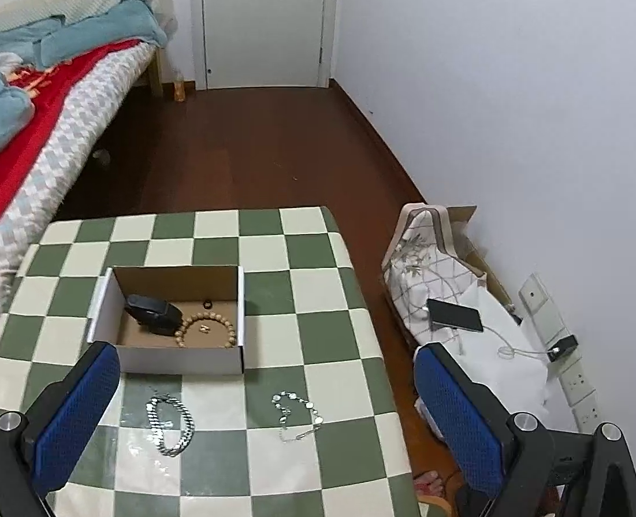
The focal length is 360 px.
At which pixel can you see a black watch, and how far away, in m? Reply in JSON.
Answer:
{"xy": [153, 313], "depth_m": 0.400}

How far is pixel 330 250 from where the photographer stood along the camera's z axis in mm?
575

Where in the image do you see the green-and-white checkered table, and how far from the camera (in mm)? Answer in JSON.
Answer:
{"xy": [269, 515], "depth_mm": 296}

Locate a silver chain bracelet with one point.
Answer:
(171,426)

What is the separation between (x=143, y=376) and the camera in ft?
1.254

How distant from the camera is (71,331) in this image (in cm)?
40.1

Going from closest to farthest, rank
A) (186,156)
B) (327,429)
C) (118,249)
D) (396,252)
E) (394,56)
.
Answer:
(327,429) < (118,249) < (396,252) < (394,56) < (186,156)

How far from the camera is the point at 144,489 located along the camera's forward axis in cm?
28.8

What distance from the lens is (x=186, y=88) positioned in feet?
6.819

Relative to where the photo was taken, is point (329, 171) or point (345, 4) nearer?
point (329, 171)

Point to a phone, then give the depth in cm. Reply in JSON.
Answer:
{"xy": [457, 316], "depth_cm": 80.9}

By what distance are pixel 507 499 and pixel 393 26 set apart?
168.6cm

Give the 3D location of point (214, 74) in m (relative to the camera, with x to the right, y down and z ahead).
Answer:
(-0.661, -1.230, 2.073)

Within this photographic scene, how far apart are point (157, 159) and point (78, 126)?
0.687m

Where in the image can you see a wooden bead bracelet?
(208, 330)

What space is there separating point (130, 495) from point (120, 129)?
6.330 ft

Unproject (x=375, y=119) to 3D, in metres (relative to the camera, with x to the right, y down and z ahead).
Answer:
(0.310, -0.704, 1.724)

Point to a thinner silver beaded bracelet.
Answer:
(296,416)

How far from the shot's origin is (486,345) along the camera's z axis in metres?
0.740

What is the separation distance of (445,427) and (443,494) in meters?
0.821

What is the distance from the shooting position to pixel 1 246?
45.9 cm

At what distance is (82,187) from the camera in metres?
1.285

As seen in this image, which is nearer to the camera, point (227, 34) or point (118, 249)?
point (118, 249)
